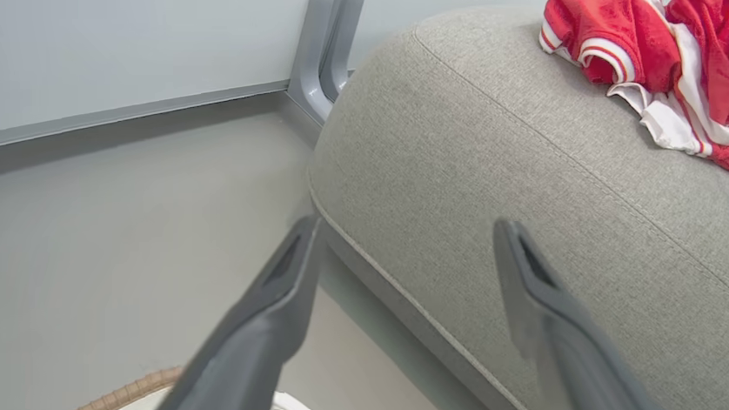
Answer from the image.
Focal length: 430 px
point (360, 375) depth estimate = 0.488m.
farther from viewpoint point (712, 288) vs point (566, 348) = Point (712, 288).
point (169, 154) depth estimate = 0.606m.
